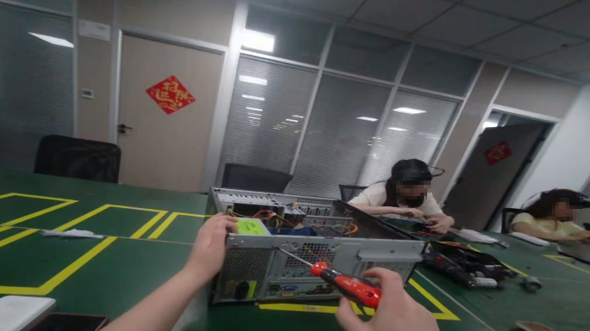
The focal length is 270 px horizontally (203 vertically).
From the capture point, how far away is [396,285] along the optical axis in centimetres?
24.2

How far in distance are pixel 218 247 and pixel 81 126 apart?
3089 millimetres

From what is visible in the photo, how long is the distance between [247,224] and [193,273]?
6.84 inches

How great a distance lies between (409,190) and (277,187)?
2.557 ft

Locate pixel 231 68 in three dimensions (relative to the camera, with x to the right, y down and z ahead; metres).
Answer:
(-0.625, -1.217, 2.896)

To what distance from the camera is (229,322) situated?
39.3 cm

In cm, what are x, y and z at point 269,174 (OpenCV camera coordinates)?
(-17.1, 8.4, 178.8)

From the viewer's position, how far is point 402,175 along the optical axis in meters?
1.410

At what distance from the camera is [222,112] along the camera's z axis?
2.960m

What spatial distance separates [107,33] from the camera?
261.0 cm

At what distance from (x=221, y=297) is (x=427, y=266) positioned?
586 mm

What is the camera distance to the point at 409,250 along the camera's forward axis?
513mm

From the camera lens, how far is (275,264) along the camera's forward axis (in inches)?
16.71

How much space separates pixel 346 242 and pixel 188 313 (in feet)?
1.010

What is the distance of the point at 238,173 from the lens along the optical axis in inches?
68.19

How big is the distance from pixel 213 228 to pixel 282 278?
0.174 meters

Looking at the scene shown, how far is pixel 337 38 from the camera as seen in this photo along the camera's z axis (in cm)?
315.0

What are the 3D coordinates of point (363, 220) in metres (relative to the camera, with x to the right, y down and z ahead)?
(0.191, 0.206, 0.743)
